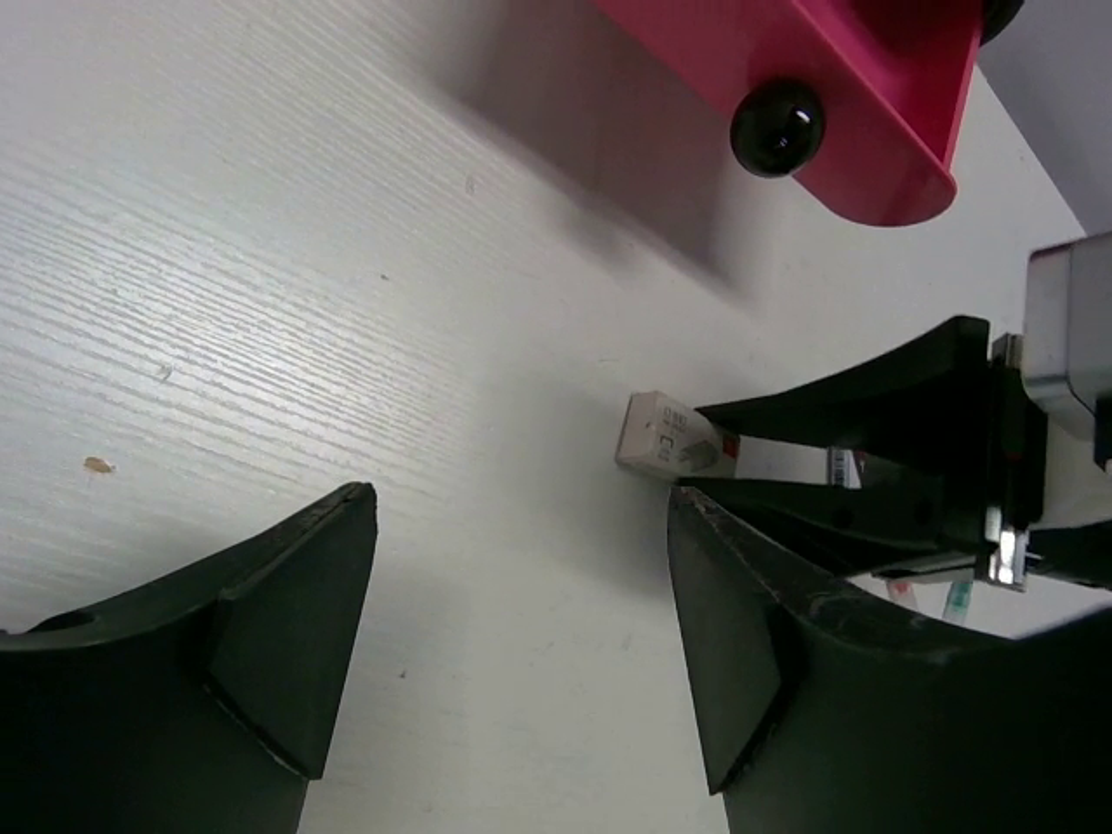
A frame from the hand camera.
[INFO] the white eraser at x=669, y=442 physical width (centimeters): 3.1
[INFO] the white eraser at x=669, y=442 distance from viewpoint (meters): 0.281
